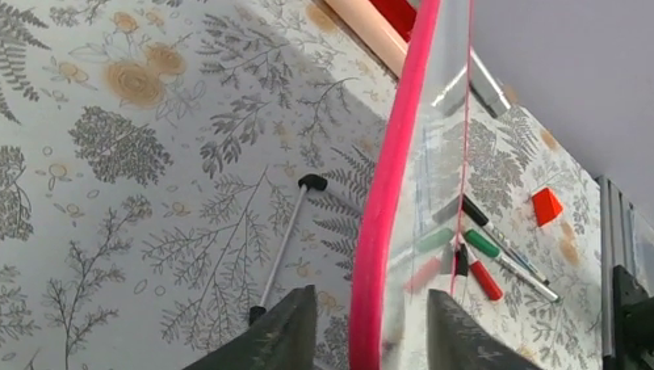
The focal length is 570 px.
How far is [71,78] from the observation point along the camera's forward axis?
1.264 feet

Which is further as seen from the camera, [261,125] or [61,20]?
[261,125]

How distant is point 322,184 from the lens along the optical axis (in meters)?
0.47

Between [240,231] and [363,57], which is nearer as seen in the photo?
[240,231]

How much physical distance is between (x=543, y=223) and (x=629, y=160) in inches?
12.28

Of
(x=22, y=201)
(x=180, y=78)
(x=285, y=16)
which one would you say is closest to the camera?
(x=22, y=201)

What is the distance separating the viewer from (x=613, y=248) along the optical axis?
0.76 m

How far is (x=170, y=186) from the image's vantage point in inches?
15.07

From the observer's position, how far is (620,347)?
0.61m

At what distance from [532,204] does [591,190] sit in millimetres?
207

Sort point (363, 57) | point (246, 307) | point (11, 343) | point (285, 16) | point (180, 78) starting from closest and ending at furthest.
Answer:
point (11, 343), point (246, 307), point (180, 78), point (285, 16), point (363, 57)

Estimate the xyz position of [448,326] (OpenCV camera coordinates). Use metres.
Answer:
(0.024, 0.028, 0.110)

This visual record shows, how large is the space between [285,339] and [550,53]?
822 mm

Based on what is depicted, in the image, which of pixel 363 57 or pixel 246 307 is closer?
pixel 246 307

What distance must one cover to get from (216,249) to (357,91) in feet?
0.89

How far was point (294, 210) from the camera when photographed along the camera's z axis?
43.3 cm

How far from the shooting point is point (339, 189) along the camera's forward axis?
1.580ft

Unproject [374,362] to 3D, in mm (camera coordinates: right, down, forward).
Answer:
(9, 35, 108)

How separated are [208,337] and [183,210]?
8.7 cm

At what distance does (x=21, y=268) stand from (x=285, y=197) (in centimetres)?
19.0

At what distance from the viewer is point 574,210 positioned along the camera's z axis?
755mm

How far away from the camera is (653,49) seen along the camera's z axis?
76.6 centimetres

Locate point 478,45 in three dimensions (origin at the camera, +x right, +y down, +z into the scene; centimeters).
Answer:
(22.9, -20.9, 84.9)
